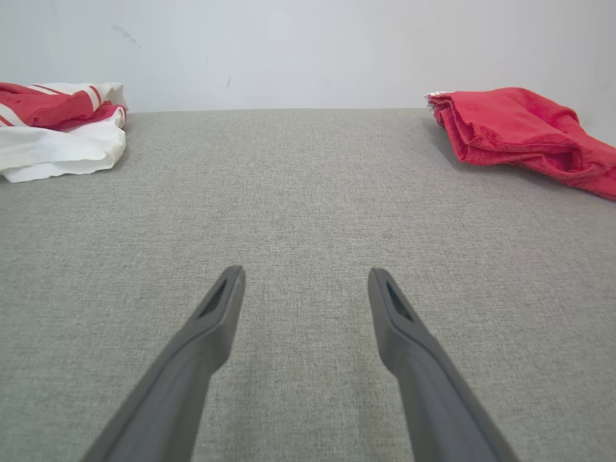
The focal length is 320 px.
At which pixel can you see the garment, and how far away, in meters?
(15, 131), 0.237 meters

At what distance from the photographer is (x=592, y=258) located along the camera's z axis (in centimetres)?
19.9

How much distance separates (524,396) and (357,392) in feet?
0.25

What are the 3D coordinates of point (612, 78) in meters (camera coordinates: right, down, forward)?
(0.601, -0.301, 0.588)

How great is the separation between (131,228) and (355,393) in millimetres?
174

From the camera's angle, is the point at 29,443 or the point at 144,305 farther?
the point at 144,305

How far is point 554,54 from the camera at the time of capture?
55.4 centimetres

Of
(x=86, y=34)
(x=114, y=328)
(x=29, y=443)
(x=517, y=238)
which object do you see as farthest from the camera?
(x=86, y=34)

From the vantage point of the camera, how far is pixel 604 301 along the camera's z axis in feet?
0.58

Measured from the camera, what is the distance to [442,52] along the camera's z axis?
54.4 cm

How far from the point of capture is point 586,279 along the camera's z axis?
18.7 centimetres

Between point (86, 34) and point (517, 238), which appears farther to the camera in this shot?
point (86, 34)

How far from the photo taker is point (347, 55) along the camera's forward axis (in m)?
0.54

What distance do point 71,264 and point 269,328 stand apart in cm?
12.8

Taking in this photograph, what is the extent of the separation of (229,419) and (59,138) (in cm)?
25.7

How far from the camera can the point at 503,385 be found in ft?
0.47

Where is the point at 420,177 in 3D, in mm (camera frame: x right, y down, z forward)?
(94, -45, 261)

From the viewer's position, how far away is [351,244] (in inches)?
8.10
